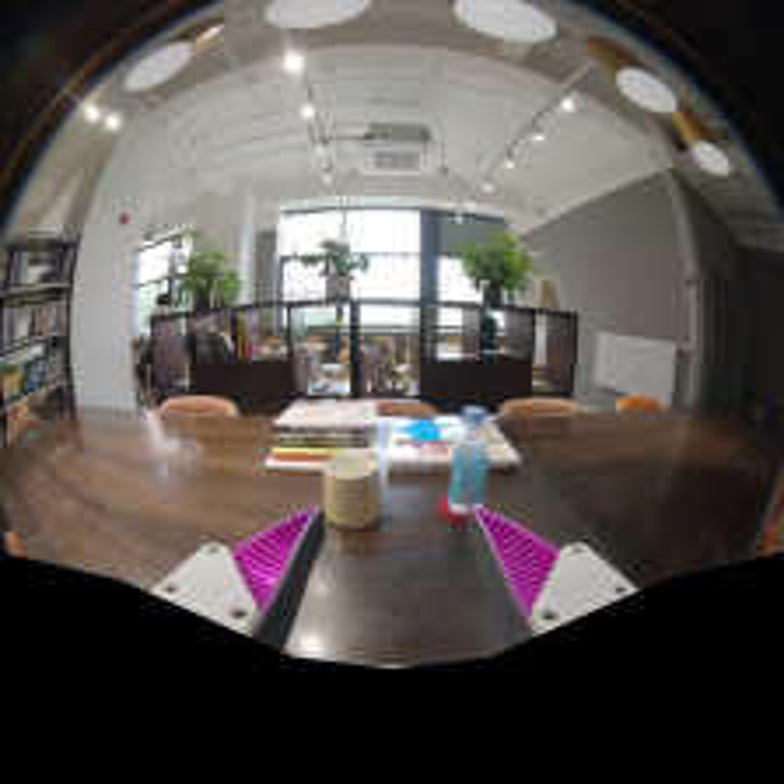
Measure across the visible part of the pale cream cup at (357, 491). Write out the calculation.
Actual size ≈ 8.3 cm
Opposite edges: (323, 491), (379, 491)
Apparent size = 379 − 323 = 56 px
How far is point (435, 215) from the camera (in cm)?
576.3
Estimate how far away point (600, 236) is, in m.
3.159
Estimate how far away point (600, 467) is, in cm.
57.7
